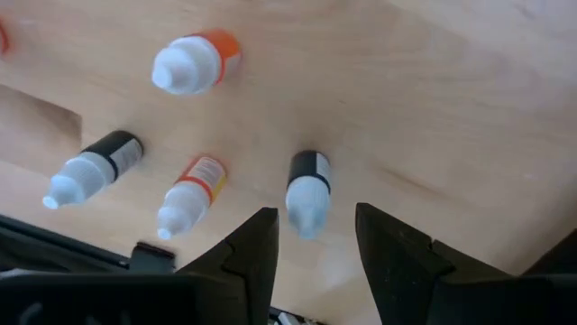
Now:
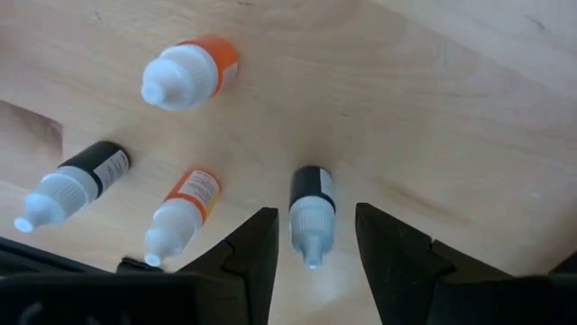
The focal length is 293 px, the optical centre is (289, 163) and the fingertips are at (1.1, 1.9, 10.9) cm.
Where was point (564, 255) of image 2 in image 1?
[564, 232]
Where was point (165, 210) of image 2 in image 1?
[176, 191]
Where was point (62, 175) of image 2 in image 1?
[83, 160]
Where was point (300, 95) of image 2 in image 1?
[298, 83]
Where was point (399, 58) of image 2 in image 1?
[392, 46]
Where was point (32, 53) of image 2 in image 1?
[52, 49]
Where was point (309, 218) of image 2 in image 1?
[304, 194]
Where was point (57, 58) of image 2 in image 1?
[75, 53]
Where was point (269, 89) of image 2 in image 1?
[269, 79]
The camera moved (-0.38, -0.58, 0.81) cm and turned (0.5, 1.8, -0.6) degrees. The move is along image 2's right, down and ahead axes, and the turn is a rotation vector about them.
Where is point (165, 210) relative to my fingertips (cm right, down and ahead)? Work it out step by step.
In image 1: (176, 191)
Lens distortion: small
Corrected for the turn = (176, 191) rotated by (-0.5, -1.8, 0.6) degrees = (165, 193)
Shift in y = 193 - 210 = -17 px
Pixels from centre = 193 - 163 = 30 px
Depth = (focal length × move down - pixels from centre × move ahead) / shift = (293 × (-0.58) - 30 × 0.81) / (-17) = (-169.94 - 24.3) / (-17) = -194.24 / (-17) = 11.4 cm
Right of the camera = (x - centre x) × depth / focal length = (165 - 289) × 11.4 / 293 = -4.8 cm
Down from the camera = (y - centre y) × depth / focal length = (210 - 163) × 11.4 / 293 = 1.8 cm
Offset = (right, down, depth) - fingertips = (-4.8, 1.8, 11.4) - (1.1, 1.9, 10.9) = (-5.9, -0.1, 0.5) cm
Between the fingers? no
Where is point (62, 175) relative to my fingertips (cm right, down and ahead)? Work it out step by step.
In image 1: (83, 160)
Lens distortion: small
Corrected for the turn = (83, 160) rotated by (-0.5, -1.8, 0.6) degrees = (69, 160)
Shift in y = 160 - 175 = -15 px
Pixels from centre = 160 - 163 = -3 px
Depth = (focal length × move down - pixels from centre × move ahead) / shift = (293 × (-0.58) - (-3) × 0.81) / (-15) = (-169.94 - (-2.43)) / (-15) = -167.51 / (-15) = 11.2 cm
Right of the camera = (x - centre x) × depth / focal length = (62 - 289) × 11.2 / 293 = -8.7 cm
Down from the camera = (y - centre y) × depth / focal length = (175 - 163) × 11.2 / 293 = 0.5 cm
Offset = (right, down, depth) - fingertips = (-8.7, 0.5, 11.2) - (1.1, 1.9, 10.9) = (-9.8, -1.4, 0.3) cm
Between the fingers? no
